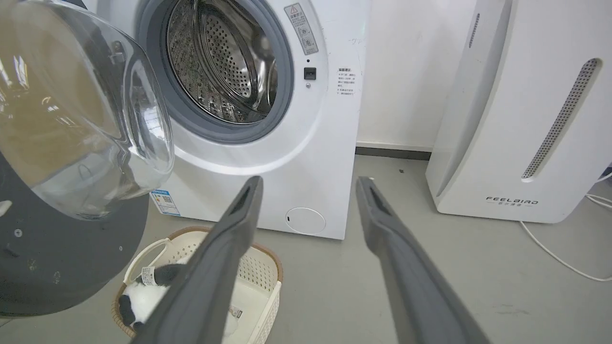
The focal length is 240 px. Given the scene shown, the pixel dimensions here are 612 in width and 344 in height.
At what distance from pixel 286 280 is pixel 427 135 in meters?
0.784

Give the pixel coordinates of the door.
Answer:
(71, 267)

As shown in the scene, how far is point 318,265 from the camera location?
650 millimetres

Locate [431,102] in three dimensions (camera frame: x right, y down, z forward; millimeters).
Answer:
(480, -253, 887)

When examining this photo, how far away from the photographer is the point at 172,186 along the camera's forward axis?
2.216 ft

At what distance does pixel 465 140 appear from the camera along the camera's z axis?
0.641 meters

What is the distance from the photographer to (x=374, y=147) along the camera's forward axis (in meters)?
1.046

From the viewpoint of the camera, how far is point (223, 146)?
1.902 ft

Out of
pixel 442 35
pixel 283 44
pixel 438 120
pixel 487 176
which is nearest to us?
pixel 283 44

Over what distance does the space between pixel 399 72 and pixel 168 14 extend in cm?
73.2

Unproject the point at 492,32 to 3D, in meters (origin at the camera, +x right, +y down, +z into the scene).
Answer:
(0.407, -0.299, 0.494)

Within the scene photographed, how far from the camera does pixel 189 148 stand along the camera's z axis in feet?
1.981

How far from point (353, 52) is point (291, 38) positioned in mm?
112

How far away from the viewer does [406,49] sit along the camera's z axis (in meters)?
0.804

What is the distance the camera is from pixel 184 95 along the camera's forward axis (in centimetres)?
59.5

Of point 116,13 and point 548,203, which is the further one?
point 548,203

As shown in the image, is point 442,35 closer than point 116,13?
No

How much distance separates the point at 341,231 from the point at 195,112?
1.653 ft
